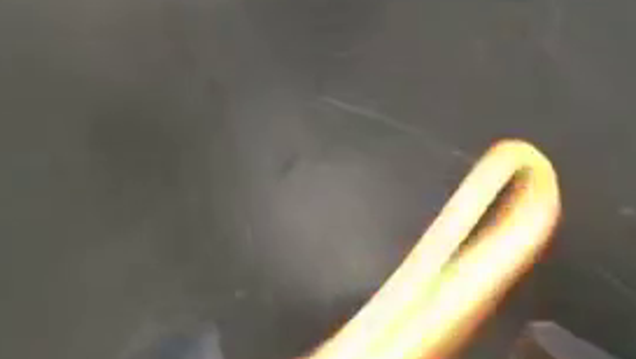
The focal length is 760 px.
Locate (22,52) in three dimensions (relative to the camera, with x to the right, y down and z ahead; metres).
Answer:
(-0.072, -0.031, 0.187)

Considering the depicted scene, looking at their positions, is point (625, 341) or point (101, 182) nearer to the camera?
point (625, 341)

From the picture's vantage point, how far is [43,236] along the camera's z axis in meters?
0.178

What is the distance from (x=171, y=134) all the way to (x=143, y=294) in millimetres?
37

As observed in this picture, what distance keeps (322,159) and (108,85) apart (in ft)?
0.181

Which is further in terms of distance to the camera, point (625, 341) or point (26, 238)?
point (26, 238)

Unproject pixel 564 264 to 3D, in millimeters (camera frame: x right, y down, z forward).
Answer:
(49, 17, 151)

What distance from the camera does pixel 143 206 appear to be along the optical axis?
6.83 inches

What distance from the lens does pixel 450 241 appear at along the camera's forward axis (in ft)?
0.500

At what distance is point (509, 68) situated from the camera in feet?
0.523

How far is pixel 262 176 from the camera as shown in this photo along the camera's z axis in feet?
0.551

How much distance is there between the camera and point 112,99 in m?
0.179

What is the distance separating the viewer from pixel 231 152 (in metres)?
0.170

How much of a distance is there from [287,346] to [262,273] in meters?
0.017

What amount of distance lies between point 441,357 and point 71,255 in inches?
3.45

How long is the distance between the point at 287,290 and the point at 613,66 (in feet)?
0.265

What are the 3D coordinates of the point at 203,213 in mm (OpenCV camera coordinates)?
(-26, 8, 170)

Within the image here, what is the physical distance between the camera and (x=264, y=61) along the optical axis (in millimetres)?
172

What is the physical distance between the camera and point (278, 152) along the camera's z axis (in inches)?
6.61

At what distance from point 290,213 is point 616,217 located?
0.067m
